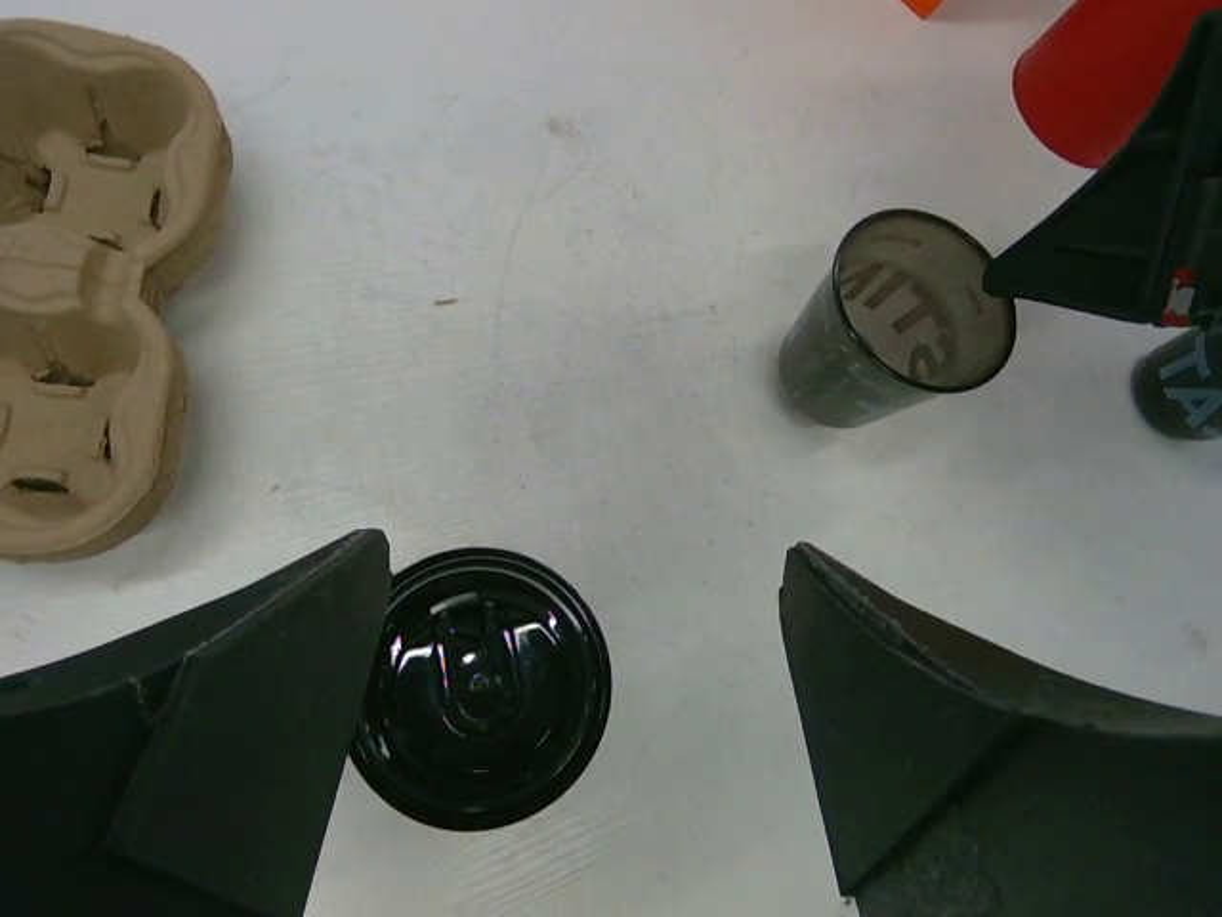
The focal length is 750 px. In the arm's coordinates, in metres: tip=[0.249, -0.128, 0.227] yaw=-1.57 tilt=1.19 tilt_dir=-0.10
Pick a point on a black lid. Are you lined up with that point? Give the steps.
Black lid: pixel (489, 682)
Where the gripper would land, going straight down: (507, 615)
Error right in the image ≈ -0.004 m
Error up in the image ≈ -0.023 m
Image right, in the arm's axes = (cos(yaw), sin(yaw)) = (cos(-1.57), sin(-1.57)) = (0.001, -1.000)
Image up, in the arm's axes = (-sin(yaw), cos(yaw)) = (1.000, 0.001)
Move = error right × image right + error up × image up = -0.004 × (0.001, -1.000) + (-0.023) × (1.000, 0.001) = (-0.023, 0.004) m
Goal = tip + move = (0.249, -0.128) + (-0.023, 0.004) = (0.226, -0.124) m
Distance to move = √((-0.023)² + 0.004²) = 0.023 m
Lined up (within 0.02 m)? 0.023 ≥ 0.02, so no
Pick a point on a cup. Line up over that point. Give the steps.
Cup: pixel (902, 325)
Where the gripper would land, going straight down: (507, 615)
Error right in the image ≈ 0.187 m
Error up in the image ≈ 0.147 m
Image right, in the arm's axes = (cos(yaw), sin(yaw)) = (cos(-1.57), sin(-1.57)) = (0.001, -1.000)
Image up, in the arm's axes = (-sin(yaw), cos(yaw)) = (1.000, 0.001)
Move = error right × image right + error up × image up = 0.187 × (0.001, -1.000) + 0.147 × (1.000, 0.001) = (0.147, -0.187) m
Goal = tip + move = (0.249, -0.128) + (0.147, -0.187) = (0.396, -0.315) m
Distance to move = √(0.147² + (-0.187)²) = 0.238 m
Already lined up (within 0.02 m)? 0.238 ≥ 0.02, so no
